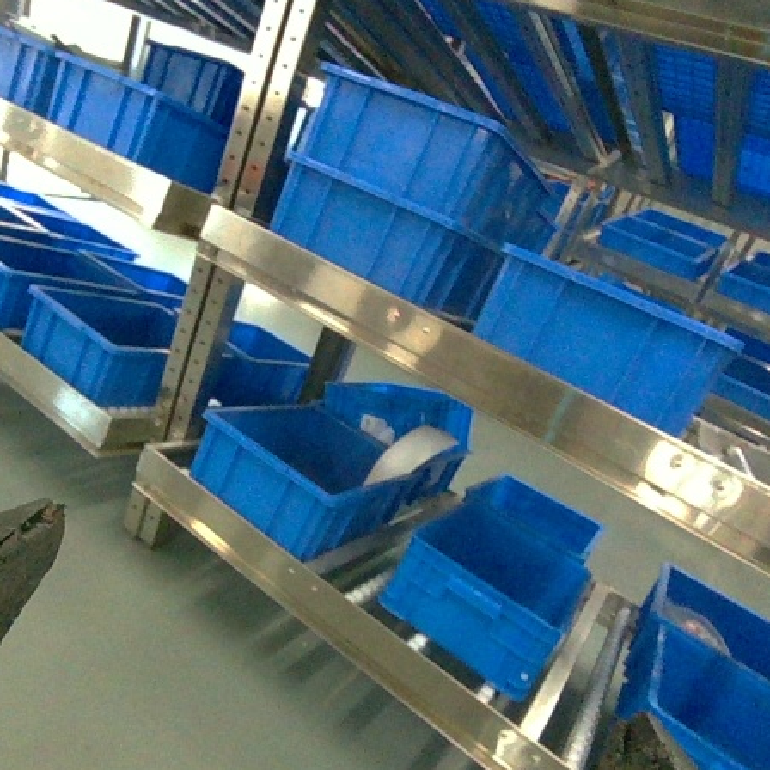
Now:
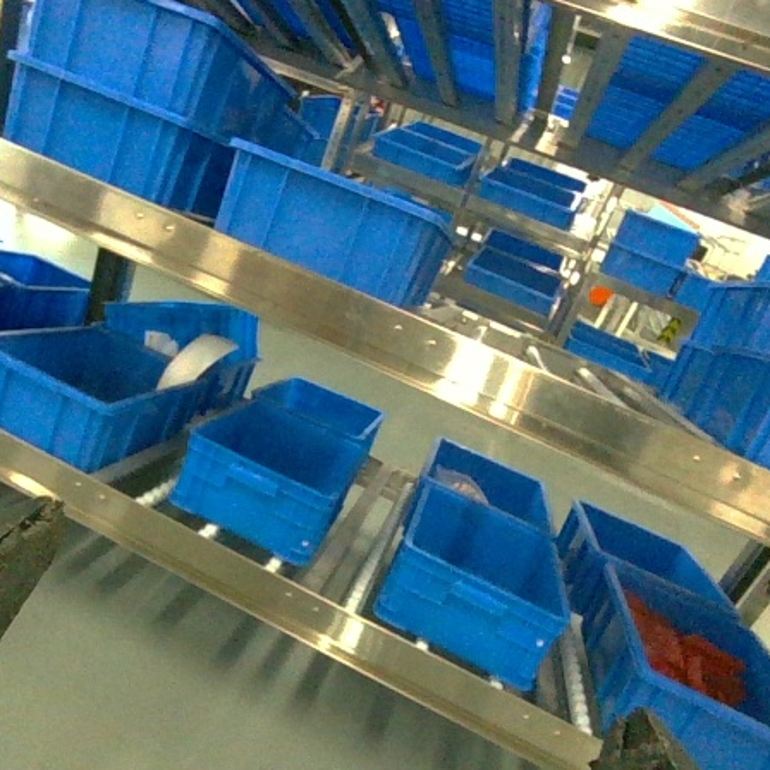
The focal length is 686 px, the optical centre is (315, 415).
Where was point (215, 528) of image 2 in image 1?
[425, 640]
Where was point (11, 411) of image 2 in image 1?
[236, 487]
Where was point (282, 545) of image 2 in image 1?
[498, 674]
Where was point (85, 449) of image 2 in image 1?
[303, 536]
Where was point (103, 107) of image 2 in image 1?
[370, 206]
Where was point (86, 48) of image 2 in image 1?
[362, 151]
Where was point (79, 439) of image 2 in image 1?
[299, 525]
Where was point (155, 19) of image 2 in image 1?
[435, 124]
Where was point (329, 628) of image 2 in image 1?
out of view
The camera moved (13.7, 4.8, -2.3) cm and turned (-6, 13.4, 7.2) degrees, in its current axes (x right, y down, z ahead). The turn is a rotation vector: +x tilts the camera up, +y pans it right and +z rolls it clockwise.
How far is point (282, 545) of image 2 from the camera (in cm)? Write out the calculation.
Match in image 1: (498, 674)
Lens distortion: small
With the camera's turn undone = (498, 674) rotated by (6, -13.4, -7.2) degrees = (355, 573)
Shift in x = 355 - 282 = 73 px
Pixels from centre = 355 - 315 = 40 px
Depth = (focal length * move right - pixels from centre * move ahead) / shift = (686 * 13.7 - 40 * (-2.3)) / 73 = (9398.2 - (-92)) / 73 = 9490.2 / 73 = 130.0 cm
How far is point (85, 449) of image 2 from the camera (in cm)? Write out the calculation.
Match in image 1: (303, 536)
Lens distortion: small
With the camera's turn undone = (303, 536) rotated by (6, -13.4, -7.2) degrees = (152, 476)
Shift in x = 152 - 85 = 67 px
Pixels from centre = 152 - 315 = -163 px
Depth = (focal length * move right - pixels from centre * move ahead) / shift = (686 * 13.7 - (-163) * (-2.3)) / 67 = (9398.2 - 374.9) / 67 = 9023.3 / 67 = 134.7 cm
